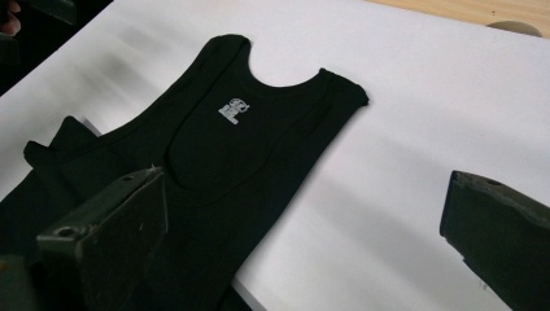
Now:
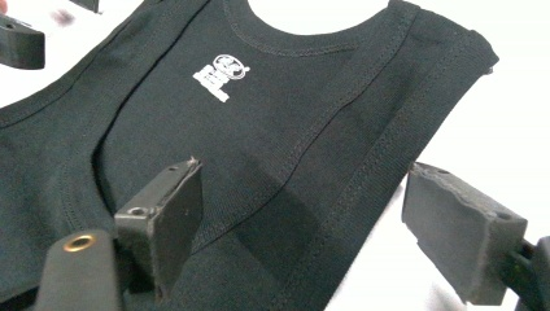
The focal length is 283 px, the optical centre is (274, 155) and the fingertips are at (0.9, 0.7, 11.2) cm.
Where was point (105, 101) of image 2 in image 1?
[169, 126]
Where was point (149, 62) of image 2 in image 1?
[193, 103]
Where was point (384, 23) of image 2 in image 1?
[317, 81]
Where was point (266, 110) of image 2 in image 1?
[257, 128]
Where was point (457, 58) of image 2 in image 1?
[349, 98]
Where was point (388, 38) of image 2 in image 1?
[319, 88]
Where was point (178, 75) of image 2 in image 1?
[210, 110]
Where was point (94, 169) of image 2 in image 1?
[165, 162]
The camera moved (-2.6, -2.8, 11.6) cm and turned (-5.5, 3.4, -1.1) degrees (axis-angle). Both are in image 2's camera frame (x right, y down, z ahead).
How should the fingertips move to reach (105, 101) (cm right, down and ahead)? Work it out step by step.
Same point in image 1: (169, 126)
Lens distortion: small
Corrected for the turn = (169, 126) rotated by (5.5, -3.4, 1.1) degrees = (149, 95)
Disparity in x = 149 − 105 = 44 px
Pixels from centre = 149 − 274 = -125 px
Depth = (focal length × move right − pixels from centre × move ahead) / disparity = (283 × (-2.6) − (-125) × 11.6) / 44 = (-735.8 − (-1450)) / 44 = 714.2 / 44 = 16.2 cm
Right of the camera = (x − centre x) × depth / focal length = (105 − 274) × 16.2 / 283 = -9.7 cm
Down from the camera = (y − centre y) × depth / focal length = (101 − 155) × 16.2 / 283 = -3.1 cm
From the fingertips = (right, down, depth) − fingertips = (-9.7, -3.1, 16.2) − (0.9, 0.7, 11.2) = (-10.6, -3.8, 5.0) cm
Between the fingers? no
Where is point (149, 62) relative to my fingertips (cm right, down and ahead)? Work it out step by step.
Same point in image 1: (193, 103)
Lens distortion: small
Corrected for the turn = (193, 103) rotated by (5.5, -3.4, 1.1) degrees = (174, 71)
Disparity in x = 174 − 149 = 25 px
Pixels from centre = 174 − 274 = -100 px
Depth = (focal length × move right − pixels from centre × move ahead) / disparity = (283 × (-2.6) − (-100) × 11.6) / 25 = (-735.8 − (-1160)) / 25 = 424.2 / 25 = 17.0 cm
Right of the camera = (x − centre x) × depth / focal length = (149 − 274) × 17.0 / 283 = -7.5 cm
Down from the camera = (y − centre y) × depth / focal length = (62 − 155) × 17.0 / 283 = -5.6 cm
From the fingertips = (right, down, depth) − fingertips = (-7.5, -5.6, 17.0) − (0.9, 0.7, 11.2) = (-8.4, -6.3, 5.8) cm
Between the fingers? no
